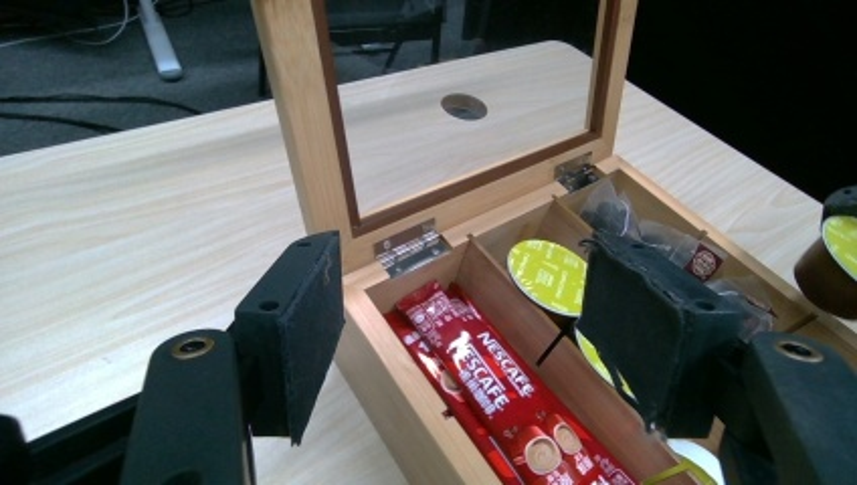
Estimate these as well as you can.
How far is the silver hinge near <409, 249> from where the picture was taken?
Around 8.9 inches
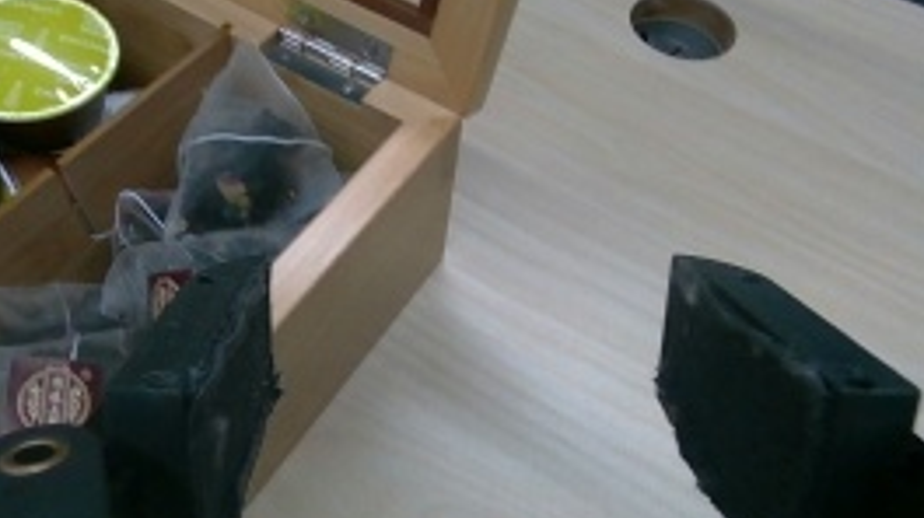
How far is the silver hinge near <316, 47> from where the picture was taken?
Around 9.2 inches
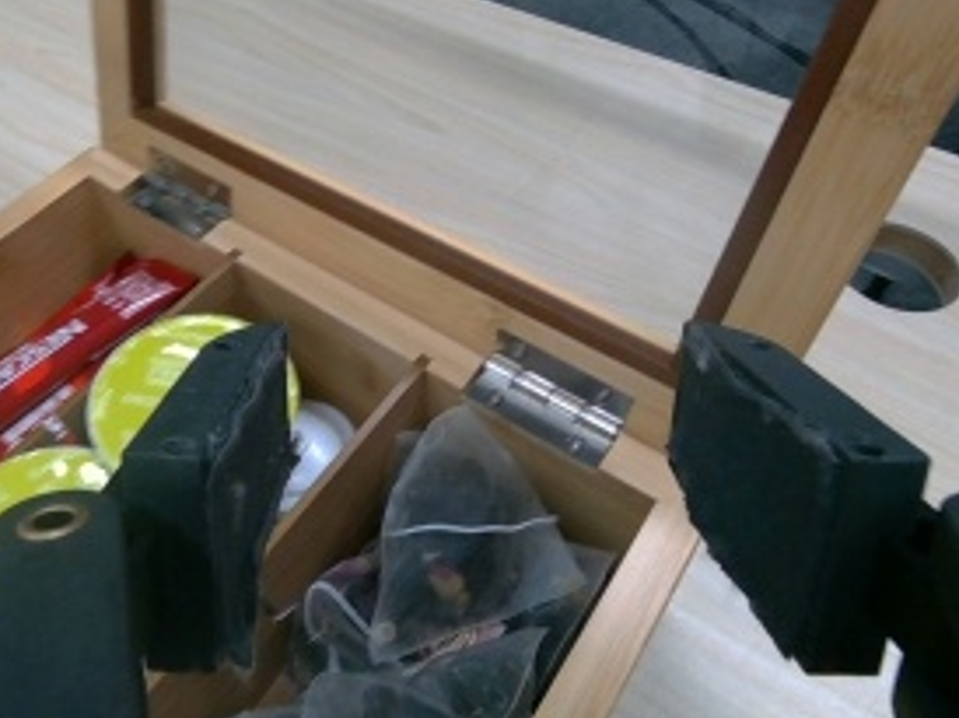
How far is the silver hinge near <533, 387> from where the picture was taken?
Around 7.7 inches
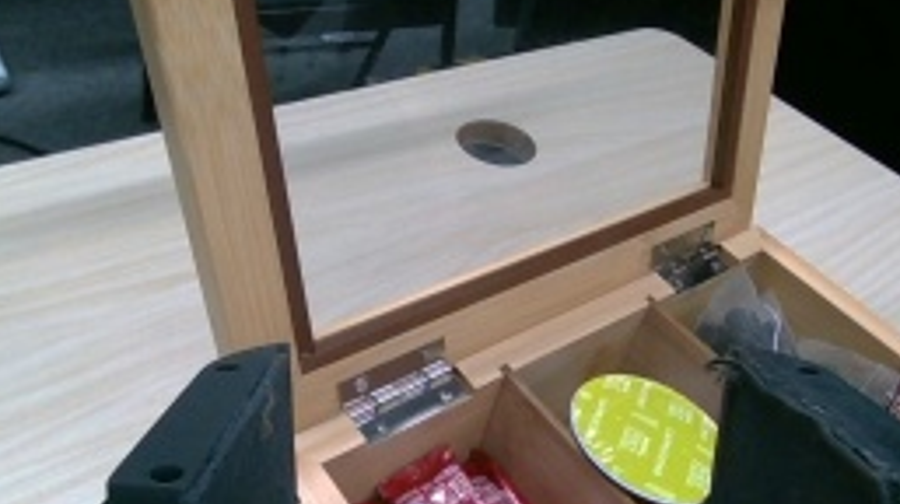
How far is the silver hinge near <411, 386> from where the picture was taken?
Around 9.0 inches
